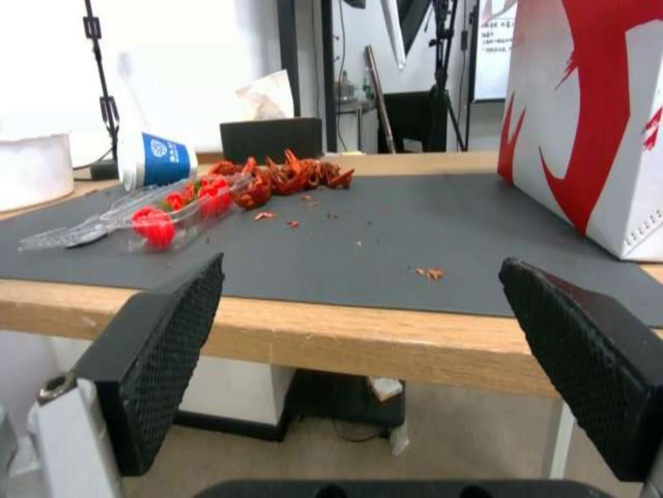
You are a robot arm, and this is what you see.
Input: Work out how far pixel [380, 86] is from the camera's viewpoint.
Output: 250.6 cm
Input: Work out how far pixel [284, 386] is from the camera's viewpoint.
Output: 121.6 cm
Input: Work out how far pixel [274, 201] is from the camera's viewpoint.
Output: 49.0 cm
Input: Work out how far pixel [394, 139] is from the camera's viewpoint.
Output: 269.3 cm
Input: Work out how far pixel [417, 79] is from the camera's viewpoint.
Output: 255.8 cm
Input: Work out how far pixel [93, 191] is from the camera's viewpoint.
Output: 65.7 cm
